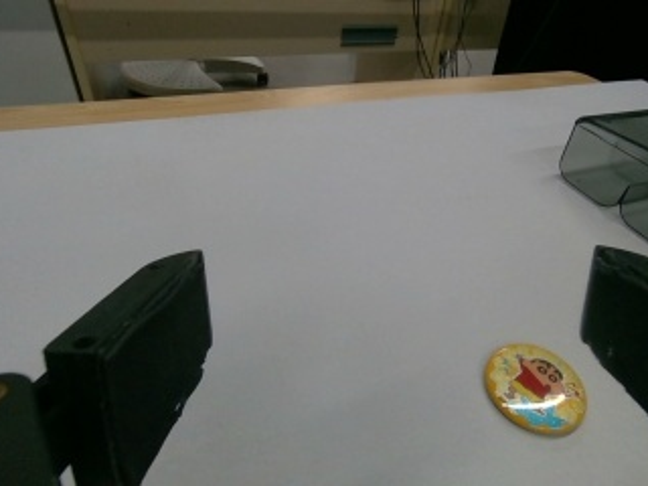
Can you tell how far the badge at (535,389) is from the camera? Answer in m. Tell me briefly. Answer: Depth: 0.186 metres.
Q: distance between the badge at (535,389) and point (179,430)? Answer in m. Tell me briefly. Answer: About 0.149 metres, straight-line.
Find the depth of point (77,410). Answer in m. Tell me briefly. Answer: Estimated at 0.064 metres.
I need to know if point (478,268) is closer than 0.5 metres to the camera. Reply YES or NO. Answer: YES
